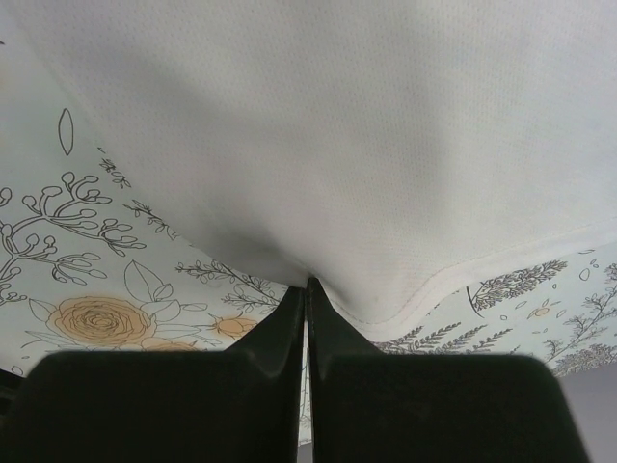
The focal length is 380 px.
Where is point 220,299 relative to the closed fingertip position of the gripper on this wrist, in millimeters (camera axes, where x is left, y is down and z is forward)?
(36, 7, 9)

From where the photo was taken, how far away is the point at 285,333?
8.9cm

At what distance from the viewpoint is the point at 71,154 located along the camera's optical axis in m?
0.102

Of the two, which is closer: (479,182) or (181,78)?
(181,78)

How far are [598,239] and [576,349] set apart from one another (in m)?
0.130

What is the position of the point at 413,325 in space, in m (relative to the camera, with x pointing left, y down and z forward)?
(-0.052, 0.045, 0.190)

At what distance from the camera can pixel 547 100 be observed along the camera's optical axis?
0.354ft

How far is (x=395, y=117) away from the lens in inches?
4.14

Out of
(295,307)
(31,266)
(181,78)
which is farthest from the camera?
(31,266)

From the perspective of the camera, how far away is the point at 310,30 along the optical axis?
86 millimetres

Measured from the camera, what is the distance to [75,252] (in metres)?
0.128

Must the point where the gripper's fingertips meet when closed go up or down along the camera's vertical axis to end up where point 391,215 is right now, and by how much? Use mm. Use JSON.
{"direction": "up", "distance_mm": 26}

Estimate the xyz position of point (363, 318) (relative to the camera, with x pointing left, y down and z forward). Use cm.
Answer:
(-2.5, 3.8, 17.5)

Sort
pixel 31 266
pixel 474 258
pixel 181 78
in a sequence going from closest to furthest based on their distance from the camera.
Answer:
pixel 181 78, pixel 31 266, pixel 474 258

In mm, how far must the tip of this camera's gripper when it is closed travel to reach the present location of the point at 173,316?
60

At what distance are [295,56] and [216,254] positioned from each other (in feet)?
0.236

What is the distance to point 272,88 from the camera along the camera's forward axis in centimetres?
9.4

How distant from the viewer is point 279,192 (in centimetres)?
11.7

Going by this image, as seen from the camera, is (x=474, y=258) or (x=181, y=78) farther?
(x=474, y=258)

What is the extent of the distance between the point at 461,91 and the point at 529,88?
2.1 centimetres

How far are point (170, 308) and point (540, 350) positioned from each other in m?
0.227

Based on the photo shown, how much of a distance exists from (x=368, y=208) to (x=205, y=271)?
66 mm

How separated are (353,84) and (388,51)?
1.1 centimetres

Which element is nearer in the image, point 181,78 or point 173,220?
point 181,78

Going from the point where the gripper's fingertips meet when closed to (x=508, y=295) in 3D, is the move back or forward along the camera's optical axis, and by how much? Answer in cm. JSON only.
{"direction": "forward", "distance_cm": 3.7}

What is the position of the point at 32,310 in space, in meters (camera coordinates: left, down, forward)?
(0.109, 0.029, 0.147)

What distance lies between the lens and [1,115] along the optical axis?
9.2cm
